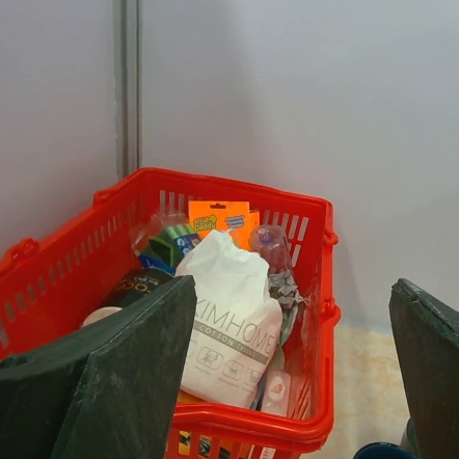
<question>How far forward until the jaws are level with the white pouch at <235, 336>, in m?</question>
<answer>The white pouch at <235, 336> is 0.099 meters ahead.</answer>
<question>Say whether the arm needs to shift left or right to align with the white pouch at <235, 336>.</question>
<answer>Going by the photo, left.</answer>
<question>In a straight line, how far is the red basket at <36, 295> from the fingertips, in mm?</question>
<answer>373 millimeters.</answer>
